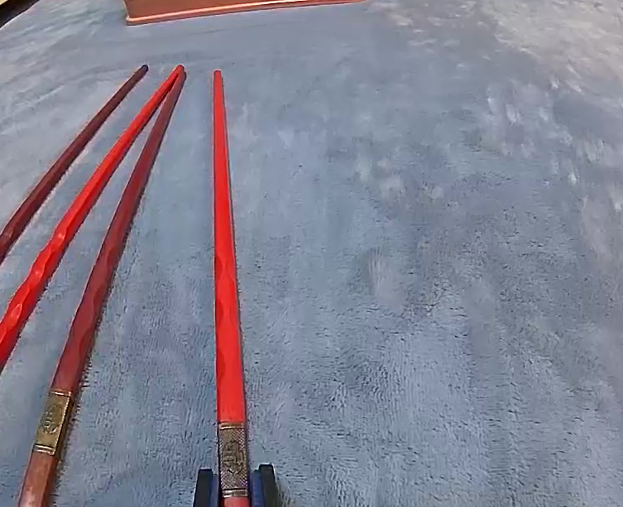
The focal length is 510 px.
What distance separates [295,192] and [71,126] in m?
0.14

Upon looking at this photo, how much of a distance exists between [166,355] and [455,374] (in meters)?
0.08

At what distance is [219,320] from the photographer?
147 millimetres

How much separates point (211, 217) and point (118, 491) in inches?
4.00

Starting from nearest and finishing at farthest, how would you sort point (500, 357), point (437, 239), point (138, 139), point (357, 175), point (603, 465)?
point (603, 465), point (500, 357), point (437, 239), point (357, 175), point (138, 139)

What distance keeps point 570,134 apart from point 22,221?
0.24 metres

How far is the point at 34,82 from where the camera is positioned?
0.999 feet

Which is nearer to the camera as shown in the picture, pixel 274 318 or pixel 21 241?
pixel 274 318

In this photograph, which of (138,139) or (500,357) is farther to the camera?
(138,139)

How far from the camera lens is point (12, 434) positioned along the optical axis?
124 millimetres

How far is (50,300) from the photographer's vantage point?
0.16m

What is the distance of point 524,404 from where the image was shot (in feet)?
0.41

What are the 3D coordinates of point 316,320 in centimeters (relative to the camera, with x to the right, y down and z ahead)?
(0.1, 1.9, 14.8)

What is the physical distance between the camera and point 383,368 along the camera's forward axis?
5.36 inches

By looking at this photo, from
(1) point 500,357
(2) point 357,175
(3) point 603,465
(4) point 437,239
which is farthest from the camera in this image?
(2) point 357,175

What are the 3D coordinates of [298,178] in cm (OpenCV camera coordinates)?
(-0.5, -2.9, 19.5)

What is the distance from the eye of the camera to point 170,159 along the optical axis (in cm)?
21.1

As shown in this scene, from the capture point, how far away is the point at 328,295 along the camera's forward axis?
0.15 metres

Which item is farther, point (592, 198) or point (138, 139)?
point (138, 139)

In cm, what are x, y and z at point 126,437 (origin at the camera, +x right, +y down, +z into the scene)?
(-4.9, 4.8, 12.4)

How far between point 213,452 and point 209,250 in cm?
7.2

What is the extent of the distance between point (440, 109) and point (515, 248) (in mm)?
89

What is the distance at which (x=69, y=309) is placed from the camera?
15.7cm
